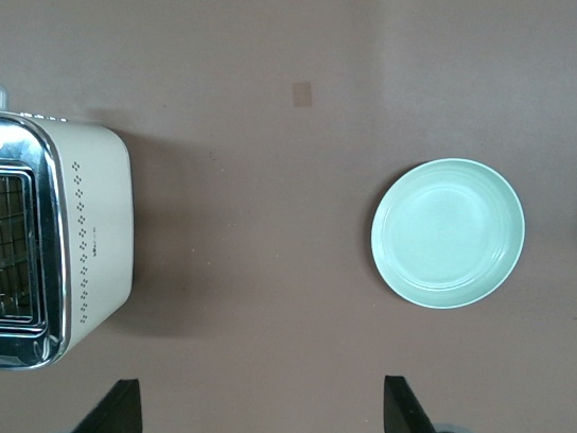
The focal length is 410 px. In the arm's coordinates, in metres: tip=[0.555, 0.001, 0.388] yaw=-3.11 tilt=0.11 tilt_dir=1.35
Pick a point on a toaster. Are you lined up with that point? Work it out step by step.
Toaster: at (40, 217)
Where the gripper would land: (291, 220)
Gap right in the image ≈ -0.222 m
Gap up in the image ≈ 0.038 m
Image right, in the arm's axes = (cos(yaw), sin(yaw)) = (cos(-3.11), sin(-3.11)) = (-1.000, -0.032)
Image up, in the arm's axes = (-sin(yaw), cos(yaw)) = (0.032, -1.000)
Move = gap right · image right + gap up · image up = -0.222 · (-1.000, -0.032) + 0.038 · (0.032, -1.000) = (0.223, -0.031) m
New position = tip + move = (0.555, 0.001) + (0.223, -0.031) = (0.778, -0.030) m
Length of the move = √(0.223² + (-0.031)²) = 0.225 m
Lined up (within 0.02 m)? 0.225 ≥ 0.02, so no
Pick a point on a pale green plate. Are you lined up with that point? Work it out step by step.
Pale green plate: at (449, 224)
Where the gripper would land: (291, 220)
Gap right in the image ≈ 0.209 m
Gap up in the image ≈ -0.009 m
Image right, in the arm's axes = (cos(yaw), sin(yaw)) = (cos(-3.11), sin(-3.11)) = (-1.000, -0.032)
Image up, in the arm's axes = (-sin(yaw), cos(yaw)) = (0.032, -1.000)
Move = gap right · image right + gap up · image up = 0.209 · (-1.000, -0.032) + (-0.009) · (0.032, -1.000) = (-0.209, 0.002) m
New position = tip + move = (0.555, 0.001) + (-0.209, 0.002) = (0.346, 0.003) m
Length of the move = √((-0.209)² + 0.002²) = 0.209 m
Lined up (within 0.02 m)? 0.209 ≥ 0.02, so no
